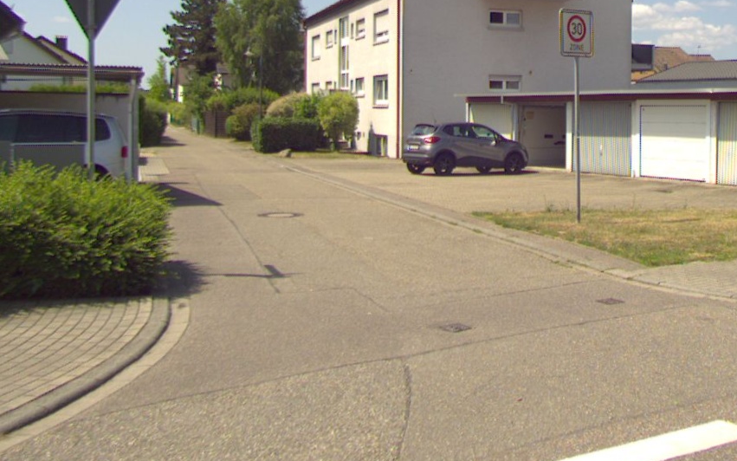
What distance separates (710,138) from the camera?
2189 centimetres

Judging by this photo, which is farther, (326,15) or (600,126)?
(326,15)

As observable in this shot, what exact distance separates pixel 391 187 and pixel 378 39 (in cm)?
1950

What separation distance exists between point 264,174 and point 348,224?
12.0m

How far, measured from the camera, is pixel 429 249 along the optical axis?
10.8 metres

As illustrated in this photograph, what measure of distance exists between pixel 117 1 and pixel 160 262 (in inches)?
106

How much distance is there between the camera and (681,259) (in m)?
9.60

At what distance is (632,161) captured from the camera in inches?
959

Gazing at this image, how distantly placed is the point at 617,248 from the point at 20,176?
6.46 metres

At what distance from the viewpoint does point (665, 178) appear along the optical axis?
75.3ft

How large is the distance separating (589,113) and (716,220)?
47.2 feet

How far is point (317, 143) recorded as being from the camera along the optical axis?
42.1 m

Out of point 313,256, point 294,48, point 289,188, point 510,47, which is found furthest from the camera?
point 294,48

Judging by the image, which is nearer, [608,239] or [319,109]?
[608,239]

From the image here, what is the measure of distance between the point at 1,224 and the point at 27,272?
450mm

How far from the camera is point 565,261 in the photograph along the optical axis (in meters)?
9.86

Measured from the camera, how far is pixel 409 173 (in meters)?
24.8

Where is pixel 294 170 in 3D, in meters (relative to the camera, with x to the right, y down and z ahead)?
(-2.25, -1.85, 27.56)

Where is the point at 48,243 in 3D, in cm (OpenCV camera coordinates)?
(-267, 8, 771)

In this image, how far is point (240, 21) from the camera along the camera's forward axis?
63674mm

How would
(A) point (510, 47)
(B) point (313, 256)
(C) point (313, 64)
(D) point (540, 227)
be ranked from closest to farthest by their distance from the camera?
(B) point (313, 256)
(D) point (540, 227)
(A) point (510, 47)
(C) point (313, 64)

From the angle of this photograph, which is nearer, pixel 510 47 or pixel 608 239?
pixel 608 239

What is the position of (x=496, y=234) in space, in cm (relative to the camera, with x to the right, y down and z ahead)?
(182, 6, 1209)
